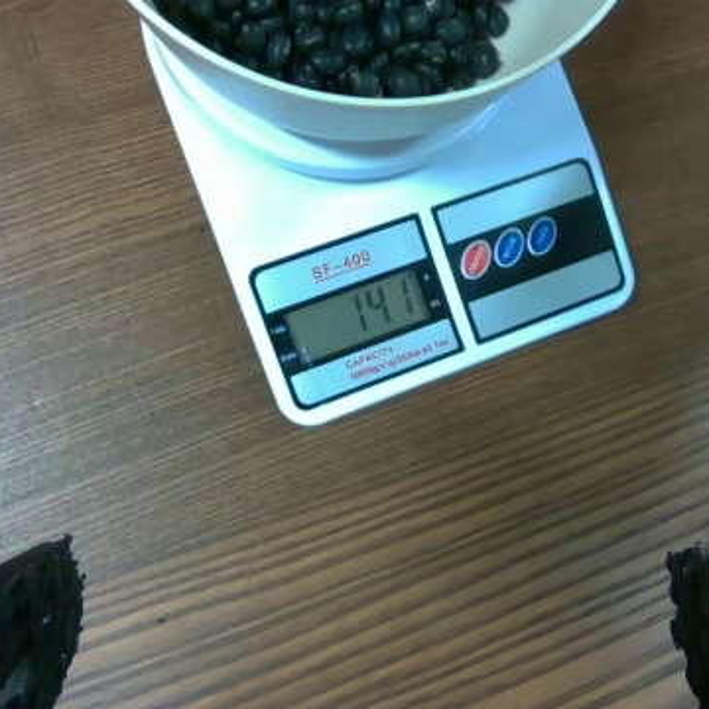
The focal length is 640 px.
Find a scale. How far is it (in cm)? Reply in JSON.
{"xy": [422, 249], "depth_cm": 24.3}
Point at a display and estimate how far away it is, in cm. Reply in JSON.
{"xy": [343, 322], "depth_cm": 23.9}
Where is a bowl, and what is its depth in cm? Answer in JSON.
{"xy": [331, 117], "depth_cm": 17.4}
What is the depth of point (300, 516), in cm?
25.1
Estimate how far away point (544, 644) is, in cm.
26.1
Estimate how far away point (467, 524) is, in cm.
26.0
